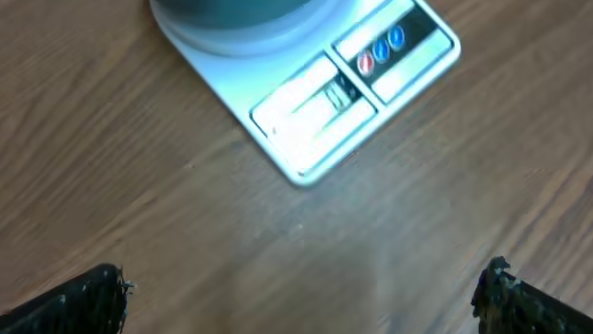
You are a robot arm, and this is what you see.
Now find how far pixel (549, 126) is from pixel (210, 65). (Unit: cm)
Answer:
Looks like 23.5 cm.
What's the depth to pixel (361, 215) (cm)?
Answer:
The depth is 24.6 cm.
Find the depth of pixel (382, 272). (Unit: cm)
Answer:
23.8 cm.
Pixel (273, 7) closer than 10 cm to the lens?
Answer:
no
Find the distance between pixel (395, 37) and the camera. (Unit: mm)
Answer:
About 249 mm from the camera.
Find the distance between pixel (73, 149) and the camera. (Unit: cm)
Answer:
That's 27.3 cm.
